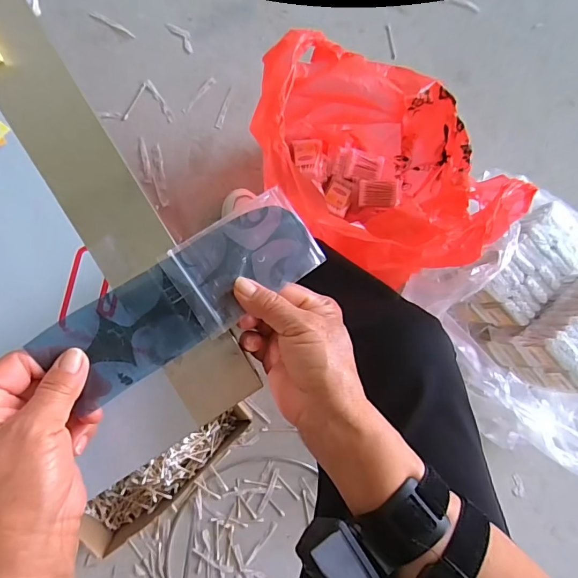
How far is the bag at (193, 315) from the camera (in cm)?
28.5
